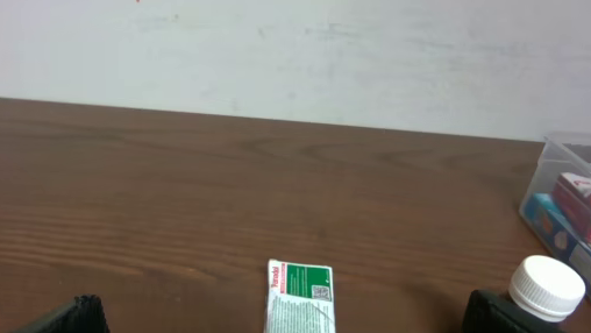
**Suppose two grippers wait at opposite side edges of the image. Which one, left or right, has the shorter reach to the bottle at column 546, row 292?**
Right.

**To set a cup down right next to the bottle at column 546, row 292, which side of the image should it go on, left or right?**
Right.

